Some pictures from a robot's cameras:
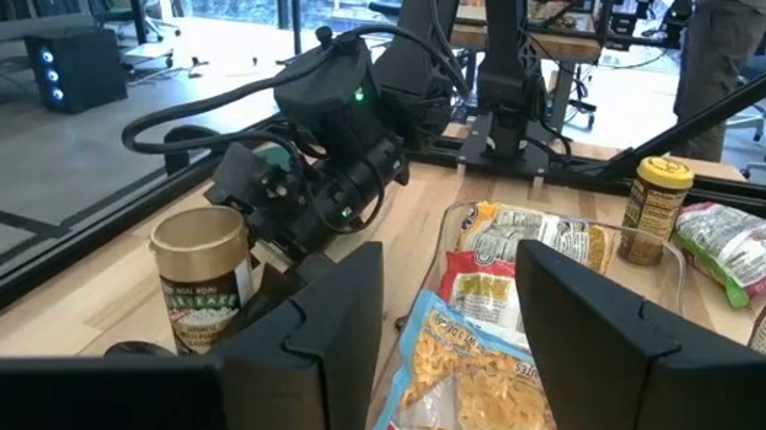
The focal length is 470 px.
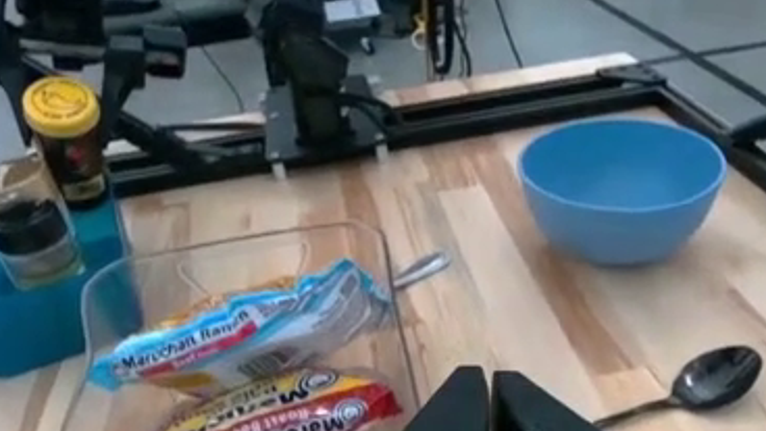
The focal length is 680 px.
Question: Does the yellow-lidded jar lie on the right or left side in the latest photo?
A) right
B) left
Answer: B

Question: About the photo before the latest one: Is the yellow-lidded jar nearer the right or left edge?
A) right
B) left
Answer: A

